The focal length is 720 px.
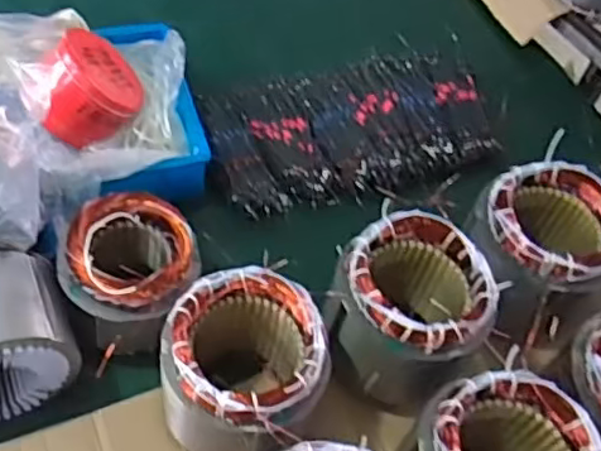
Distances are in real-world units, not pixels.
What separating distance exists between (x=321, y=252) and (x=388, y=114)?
0.803 ft

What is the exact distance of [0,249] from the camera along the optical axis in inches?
26.35

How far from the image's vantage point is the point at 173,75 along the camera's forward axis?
3.060 feet

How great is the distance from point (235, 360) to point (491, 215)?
1.045 ft

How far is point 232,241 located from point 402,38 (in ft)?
1.635

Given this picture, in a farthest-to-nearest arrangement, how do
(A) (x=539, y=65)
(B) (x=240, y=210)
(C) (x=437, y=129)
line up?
(A) (x=539, y=65) → (C) (x=437, y=129) → (B) (x=240, y=210)

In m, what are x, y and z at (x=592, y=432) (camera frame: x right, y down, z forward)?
(0.239, 0.171, 0.656)

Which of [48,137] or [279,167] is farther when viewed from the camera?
[279,167]

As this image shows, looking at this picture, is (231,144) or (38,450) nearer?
(38,450)

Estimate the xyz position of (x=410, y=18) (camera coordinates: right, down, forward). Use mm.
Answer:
(182, -352, 1240)

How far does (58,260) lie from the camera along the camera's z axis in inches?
28.70

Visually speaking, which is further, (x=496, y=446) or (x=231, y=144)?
(x=231, y=144)

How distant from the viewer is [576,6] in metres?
1.231

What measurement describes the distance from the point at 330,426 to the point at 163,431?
0.595 ft

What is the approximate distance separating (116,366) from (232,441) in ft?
0.489

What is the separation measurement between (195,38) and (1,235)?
65.5 centimetres

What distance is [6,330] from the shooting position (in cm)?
63.9

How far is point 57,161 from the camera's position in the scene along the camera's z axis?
81.2 cm

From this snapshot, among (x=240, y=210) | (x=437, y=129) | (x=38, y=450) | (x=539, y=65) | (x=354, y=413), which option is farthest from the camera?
(x=539, y=65)

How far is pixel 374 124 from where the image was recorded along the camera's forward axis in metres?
1.032

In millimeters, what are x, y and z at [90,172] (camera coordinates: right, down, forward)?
(-240, -60, 793)

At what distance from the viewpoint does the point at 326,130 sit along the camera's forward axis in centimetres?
101.2

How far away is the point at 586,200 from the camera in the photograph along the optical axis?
86.7cm
